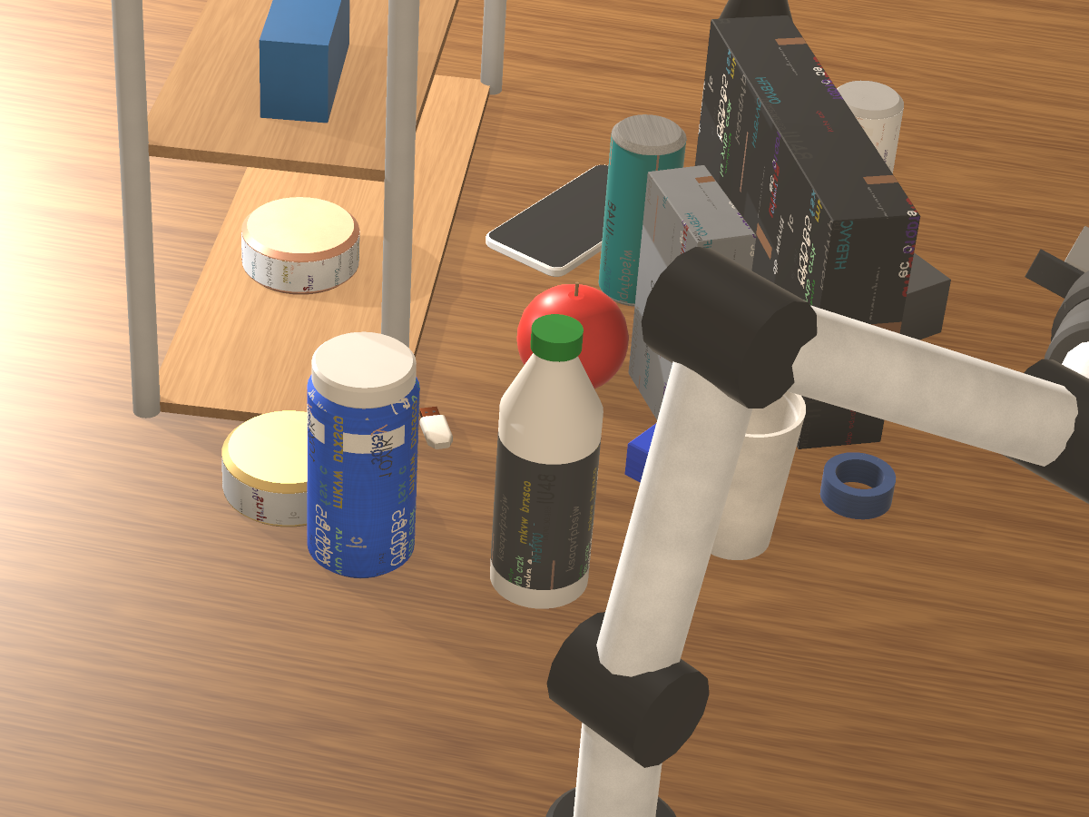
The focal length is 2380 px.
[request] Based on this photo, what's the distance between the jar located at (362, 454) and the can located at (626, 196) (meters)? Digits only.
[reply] 0.37
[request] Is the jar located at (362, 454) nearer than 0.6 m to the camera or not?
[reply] No.
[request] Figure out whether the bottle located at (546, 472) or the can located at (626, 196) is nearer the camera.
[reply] bottle
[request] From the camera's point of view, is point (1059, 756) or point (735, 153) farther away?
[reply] point (735, 153)
